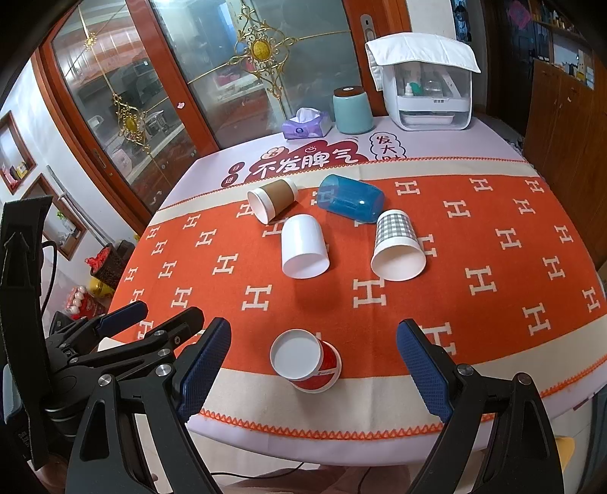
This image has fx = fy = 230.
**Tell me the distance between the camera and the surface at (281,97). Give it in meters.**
0.694 metres or so.

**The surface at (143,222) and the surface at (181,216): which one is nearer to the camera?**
the surface at (181,216)

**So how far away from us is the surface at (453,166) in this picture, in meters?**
It's about 0.443 metres away.

